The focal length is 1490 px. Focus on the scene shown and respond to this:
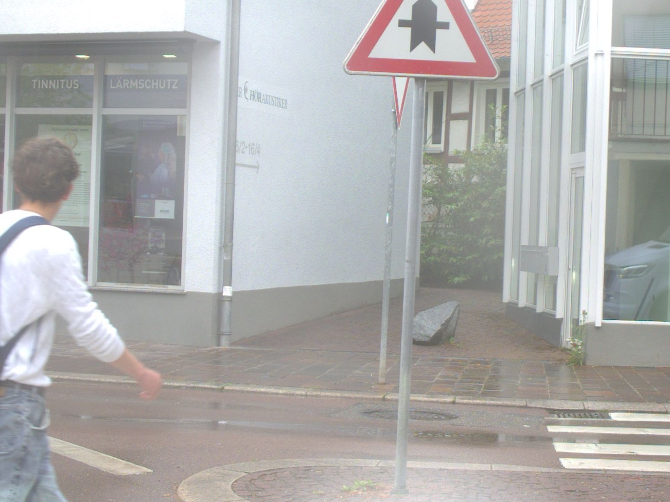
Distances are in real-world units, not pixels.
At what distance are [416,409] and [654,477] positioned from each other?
3667mm

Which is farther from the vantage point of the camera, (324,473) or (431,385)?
(431,385)

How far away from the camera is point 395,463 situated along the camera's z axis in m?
9.58

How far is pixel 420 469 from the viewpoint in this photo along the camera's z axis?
865 centimetres

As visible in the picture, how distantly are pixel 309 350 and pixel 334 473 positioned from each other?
8.07m

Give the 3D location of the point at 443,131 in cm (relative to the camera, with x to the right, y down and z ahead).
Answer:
(217, -238, 2971)

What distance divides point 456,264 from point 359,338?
9.93 m

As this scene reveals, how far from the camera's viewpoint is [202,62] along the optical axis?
55.0 ft

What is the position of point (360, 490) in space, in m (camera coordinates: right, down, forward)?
(0.15, 1.34, 8.42)

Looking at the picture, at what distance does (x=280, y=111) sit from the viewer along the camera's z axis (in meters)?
18.1

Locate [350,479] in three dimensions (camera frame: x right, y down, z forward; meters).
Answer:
(0.09, 1.31, 8.62)

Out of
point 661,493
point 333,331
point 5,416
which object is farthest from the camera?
point 333,331

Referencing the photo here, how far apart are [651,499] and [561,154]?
35.1ft

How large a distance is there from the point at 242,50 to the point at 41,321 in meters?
12.6

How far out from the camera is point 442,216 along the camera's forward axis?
90.4ft

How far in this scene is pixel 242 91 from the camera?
660 inches

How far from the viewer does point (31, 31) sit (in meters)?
16.4

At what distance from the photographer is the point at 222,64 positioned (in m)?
16.7

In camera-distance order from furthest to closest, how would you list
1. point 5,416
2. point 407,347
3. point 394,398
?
point 407,347, point 394,398, point 5,416

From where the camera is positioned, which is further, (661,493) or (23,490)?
(661,493)

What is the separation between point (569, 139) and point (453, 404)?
637 cm

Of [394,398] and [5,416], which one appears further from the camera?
[394,398]

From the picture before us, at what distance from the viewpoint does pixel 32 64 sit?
18326 millimetres
